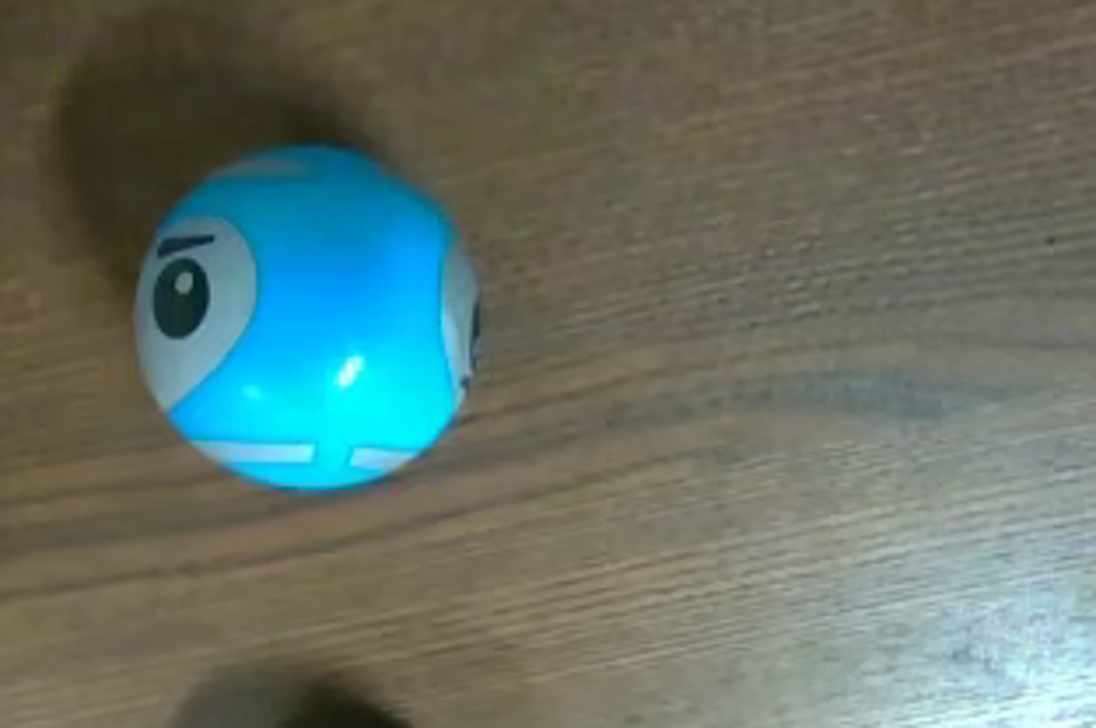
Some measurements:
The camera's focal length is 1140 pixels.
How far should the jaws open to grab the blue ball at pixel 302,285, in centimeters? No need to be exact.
6
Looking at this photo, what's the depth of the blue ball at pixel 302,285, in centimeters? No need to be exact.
18
